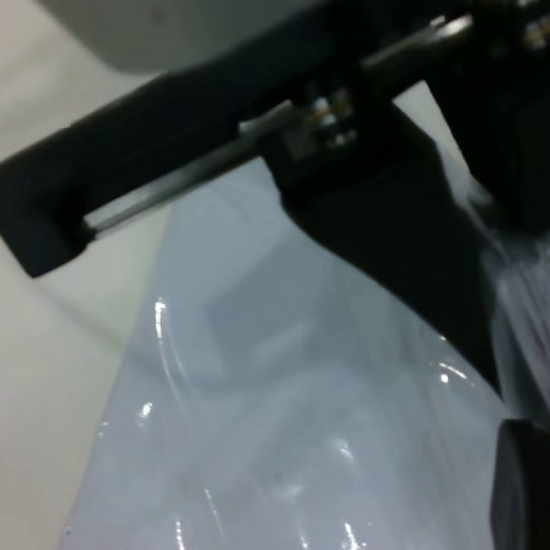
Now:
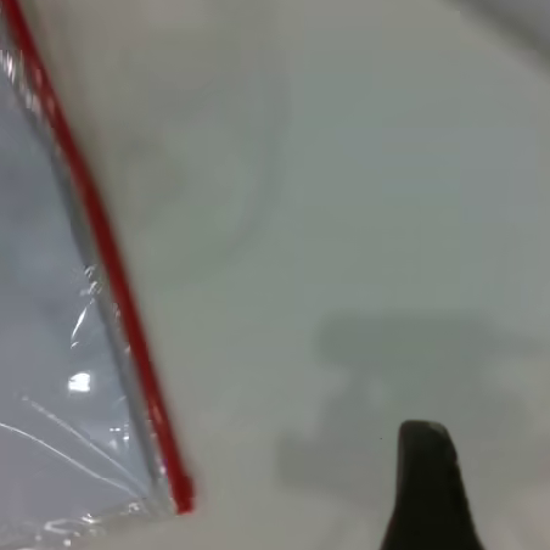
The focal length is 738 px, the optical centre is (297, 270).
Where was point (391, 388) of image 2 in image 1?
out of view
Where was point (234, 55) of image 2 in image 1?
out of view
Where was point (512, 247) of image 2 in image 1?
out of view
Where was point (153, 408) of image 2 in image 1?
out of view
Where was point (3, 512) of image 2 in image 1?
out of view
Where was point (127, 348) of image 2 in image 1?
out of view
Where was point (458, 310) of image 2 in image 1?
out of view
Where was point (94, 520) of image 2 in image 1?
out of view
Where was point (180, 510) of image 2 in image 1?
out of view
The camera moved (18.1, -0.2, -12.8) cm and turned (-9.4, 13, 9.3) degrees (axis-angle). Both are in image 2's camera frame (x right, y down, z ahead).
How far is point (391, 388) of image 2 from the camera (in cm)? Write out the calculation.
In image 1: out of view, so can't triangulate
Depth by eye: about 41.6 cm
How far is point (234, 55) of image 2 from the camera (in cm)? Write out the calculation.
In image 1: out of view, so can't triangulate
Depth by eye: about 42.6 cm
